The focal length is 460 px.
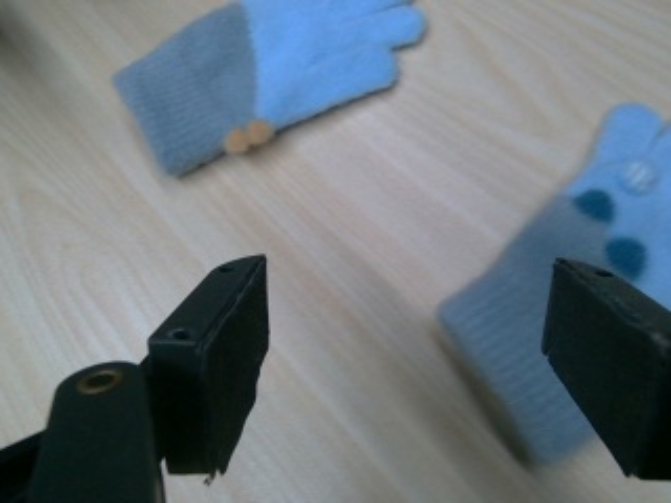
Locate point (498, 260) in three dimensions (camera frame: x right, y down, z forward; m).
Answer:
(0.058, 0.003, 0.159)

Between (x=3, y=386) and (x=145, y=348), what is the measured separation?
55 millimetres

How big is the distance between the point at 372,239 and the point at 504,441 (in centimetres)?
8.1

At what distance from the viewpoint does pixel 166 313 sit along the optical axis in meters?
0.174

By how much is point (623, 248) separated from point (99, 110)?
0.730 ft

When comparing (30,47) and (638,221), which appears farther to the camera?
(30,47)

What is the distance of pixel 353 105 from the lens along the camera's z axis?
192 mm

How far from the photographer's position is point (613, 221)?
0.141 metres

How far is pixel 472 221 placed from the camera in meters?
0.165

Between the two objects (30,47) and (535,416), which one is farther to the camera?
(30,47)

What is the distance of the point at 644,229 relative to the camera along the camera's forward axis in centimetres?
14.0

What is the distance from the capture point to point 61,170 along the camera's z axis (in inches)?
8.09

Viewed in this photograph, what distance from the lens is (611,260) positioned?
0.137m

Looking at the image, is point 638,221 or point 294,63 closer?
point 638,221

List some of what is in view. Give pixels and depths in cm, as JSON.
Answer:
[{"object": "plain glove", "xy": [258, 72], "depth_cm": 19.1}]

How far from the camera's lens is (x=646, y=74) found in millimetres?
173

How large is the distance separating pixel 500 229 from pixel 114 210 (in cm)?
15.5

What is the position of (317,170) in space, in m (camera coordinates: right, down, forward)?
(-0.007, -0.032, 0.184)
